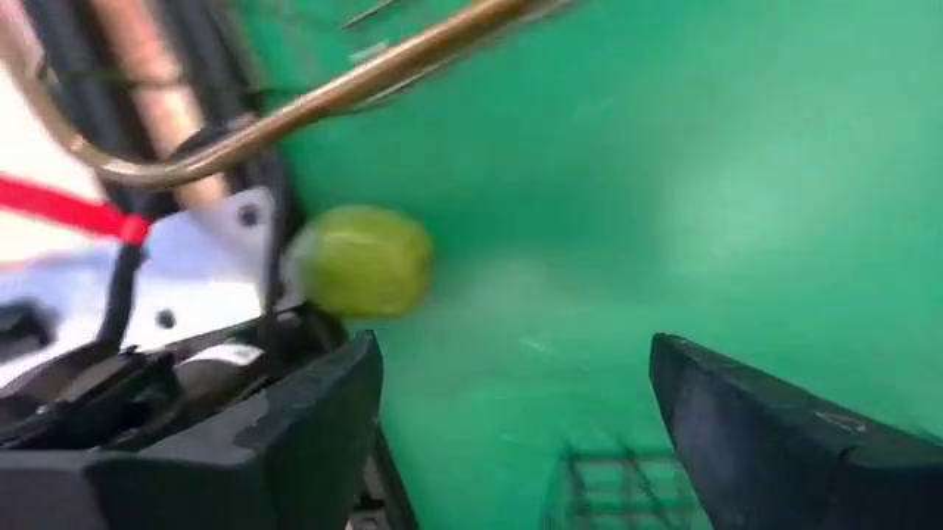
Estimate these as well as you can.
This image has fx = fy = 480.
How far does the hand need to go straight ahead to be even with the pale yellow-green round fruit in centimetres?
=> 7.8
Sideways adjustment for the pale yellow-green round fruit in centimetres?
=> 5.4 left
